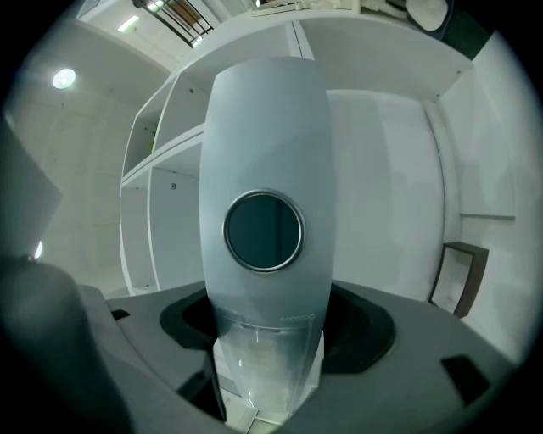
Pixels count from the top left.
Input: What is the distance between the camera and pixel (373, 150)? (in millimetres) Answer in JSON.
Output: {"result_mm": 282}
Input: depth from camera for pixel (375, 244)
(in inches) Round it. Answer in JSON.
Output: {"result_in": 11}
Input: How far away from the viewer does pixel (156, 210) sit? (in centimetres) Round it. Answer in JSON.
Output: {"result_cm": 21}
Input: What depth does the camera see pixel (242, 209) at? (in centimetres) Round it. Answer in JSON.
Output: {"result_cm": 5}
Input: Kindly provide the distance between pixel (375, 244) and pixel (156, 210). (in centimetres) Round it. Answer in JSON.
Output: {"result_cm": 53}
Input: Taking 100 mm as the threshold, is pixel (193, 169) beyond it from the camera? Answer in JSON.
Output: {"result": true}
